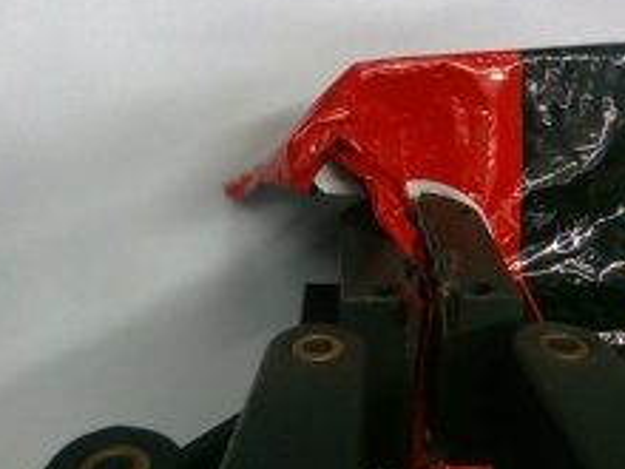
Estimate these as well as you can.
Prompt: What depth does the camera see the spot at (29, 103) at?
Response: Around 12.0 centimeters.

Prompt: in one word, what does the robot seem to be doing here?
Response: grasping

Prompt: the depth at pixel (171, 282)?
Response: Somewhere near 11.0 centimeters.

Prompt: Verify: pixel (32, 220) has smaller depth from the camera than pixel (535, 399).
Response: No.

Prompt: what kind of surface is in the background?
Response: it's a plain, pale grey or white surface.

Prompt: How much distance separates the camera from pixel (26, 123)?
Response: About 11.9 centimeters from the camera.

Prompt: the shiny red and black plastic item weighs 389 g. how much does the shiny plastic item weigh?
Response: it weighs 389 g.

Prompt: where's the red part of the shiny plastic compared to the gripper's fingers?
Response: pinched between them

